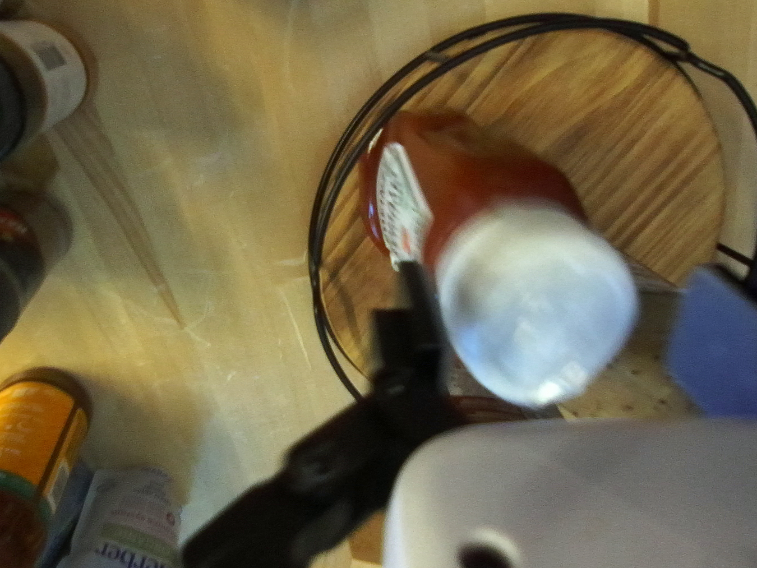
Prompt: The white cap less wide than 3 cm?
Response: nope

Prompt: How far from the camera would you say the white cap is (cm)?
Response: 15.3 cm

